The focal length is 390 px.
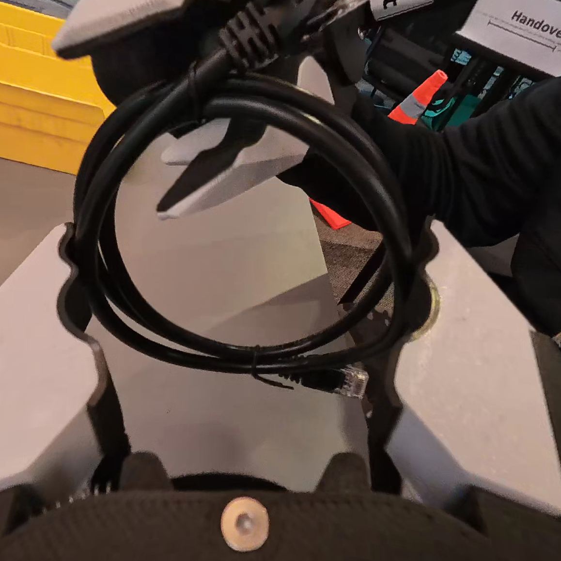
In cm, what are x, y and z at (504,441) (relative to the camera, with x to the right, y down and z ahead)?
(3.5, 2.5, 6.8)

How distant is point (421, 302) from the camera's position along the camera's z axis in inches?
3.94

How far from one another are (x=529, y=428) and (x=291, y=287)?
37.0 cm

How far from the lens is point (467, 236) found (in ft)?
1.408

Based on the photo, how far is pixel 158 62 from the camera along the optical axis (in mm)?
119

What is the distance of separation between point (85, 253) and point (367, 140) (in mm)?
87

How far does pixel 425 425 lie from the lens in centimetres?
6.9

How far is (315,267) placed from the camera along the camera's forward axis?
47.3cm

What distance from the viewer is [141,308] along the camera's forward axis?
140mm

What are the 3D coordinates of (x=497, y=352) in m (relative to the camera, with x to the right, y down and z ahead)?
(0.043, 0.014, 0.083)

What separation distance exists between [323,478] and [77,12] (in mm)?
101

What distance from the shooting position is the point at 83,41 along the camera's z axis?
3.00 inches

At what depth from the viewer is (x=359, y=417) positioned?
0.359 metres

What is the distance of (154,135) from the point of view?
0.095m

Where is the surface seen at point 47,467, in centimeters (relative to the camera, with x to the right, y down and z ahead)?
(-3.6, 2.9, 6.0)
